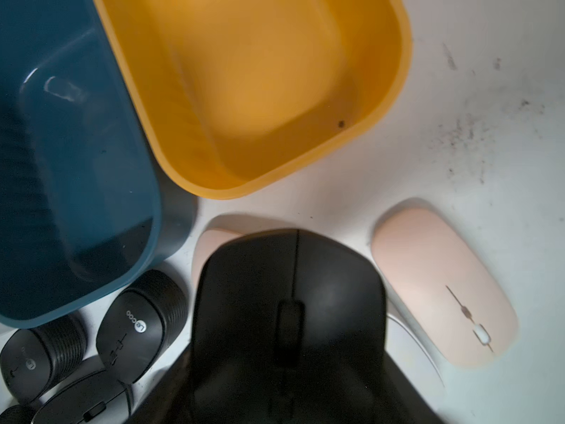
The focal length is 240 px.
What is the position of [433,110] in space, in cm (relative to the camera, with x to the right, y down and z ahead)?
(11.8, -7.4, 18.4)

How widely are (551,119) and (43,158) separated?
0.433 metres

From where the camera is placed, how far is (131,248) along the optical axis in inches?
8.65

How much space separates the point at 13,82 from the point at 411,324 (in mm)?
410

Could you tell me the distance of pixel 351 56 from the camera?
192mm

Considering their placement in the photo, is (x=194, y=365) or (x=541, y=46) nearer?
(x=194, y=365)

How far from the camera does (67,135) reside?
0.232m

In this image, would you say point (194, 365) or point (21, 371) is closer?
point (194, 365)

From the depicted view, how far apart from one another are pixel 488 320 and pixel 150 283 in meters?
0.248

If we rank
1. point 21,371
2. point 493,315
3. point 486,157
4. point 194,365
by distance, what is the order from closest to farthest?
point 194,365
point 493,315
point 486,157
point 21,371

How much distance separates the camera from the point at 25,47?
220mm

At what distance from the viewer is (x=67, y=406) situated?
20.7 centimetres

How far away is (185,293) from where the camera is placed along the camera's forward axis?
0.216 metres

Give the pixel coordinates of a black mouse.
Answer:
(291, 278)

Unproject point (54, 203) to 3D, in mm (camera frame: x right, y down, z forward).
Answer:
(-217, -7, 225)

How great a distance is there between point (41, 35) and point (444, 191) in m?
0.377

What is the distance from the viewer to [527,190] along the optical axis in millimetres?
173

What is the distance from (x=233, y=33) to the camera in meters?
0.209
